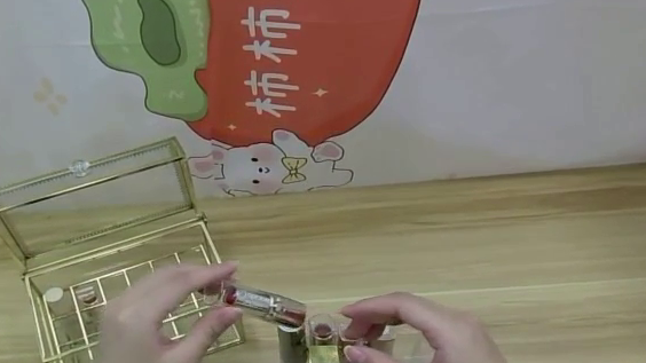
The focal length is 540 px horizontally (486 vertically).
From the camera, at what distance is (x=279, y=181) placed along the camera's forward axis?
694 mm

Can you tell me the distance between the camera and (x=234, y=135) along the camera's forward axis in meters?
0.644

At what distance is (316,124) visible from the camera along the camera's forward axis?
2.034ft

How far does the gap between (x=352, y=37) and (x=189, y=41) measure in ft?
0.509

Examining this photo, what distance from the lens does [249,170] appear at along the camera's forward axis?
26.54 inches

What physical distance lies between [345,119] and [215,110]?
0.148 meters

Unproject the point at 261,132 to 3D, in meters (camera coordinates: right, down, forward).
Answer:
(-0.073, -0.063, 0.632)

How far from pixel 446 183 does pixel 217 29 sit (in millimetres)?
356

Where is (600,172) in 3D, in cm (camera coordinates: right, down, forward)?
(32.1, -0.9, 72.5)

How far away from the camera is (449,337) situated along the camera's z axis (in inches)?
13.72

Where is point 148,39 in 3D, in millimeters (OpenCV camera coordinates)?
(-166, -152, 503)

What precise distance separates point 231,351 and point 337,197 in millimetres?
258

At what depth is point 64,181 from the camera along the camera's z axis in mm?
442

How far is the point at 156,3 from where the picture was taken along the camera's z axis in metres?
0.478

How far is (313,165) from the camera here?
67.7cm

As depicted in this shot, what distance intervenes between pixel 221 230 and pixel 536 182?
1.259 ft

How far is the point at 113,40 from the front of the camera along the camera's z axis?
0.505 m
